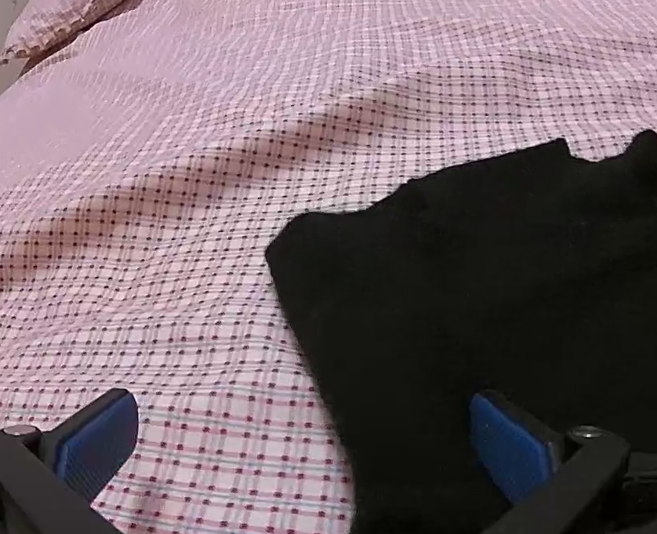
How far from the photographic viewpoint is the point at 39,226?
29.9 centimetres

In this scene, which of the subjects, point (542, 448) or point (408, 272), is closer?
point (542, 448)

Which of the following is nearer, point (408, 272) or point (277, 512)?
point (277, 512)

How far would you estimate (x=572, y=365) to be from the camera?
0.170 metres

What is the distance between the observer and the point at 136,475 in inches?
6.79

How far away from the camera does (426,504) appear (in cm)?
13.8

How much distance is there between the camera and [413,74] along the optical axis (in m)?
0.347

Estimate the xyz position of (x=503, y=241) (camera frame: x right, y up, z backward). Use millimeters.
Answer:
(68, 10, -223)

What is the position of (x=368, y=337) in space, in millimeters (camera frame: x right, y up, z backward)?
(13, -23, -194)

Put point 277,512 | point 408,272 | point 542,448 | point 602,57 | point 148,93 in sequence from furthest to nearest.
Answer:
point 148,93 > point 602,57 > point 408,272 > point 277,512 > point 542,448

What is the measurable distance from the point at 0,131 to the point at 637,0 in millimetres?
641

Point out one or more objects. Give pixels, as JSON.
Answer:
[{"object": "pink checked bedspread", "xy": [226, 121]}]

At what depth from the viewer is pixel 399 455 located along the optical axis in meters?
0.155

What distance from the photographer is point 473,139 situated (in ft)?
1.019

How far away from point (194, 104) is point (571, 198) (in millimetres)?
284

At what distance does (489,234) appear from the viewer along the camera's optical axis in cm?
22.8

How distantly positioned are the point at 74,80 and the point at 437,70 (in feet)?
1.406

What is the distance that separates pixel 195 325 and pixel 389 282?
0.078m
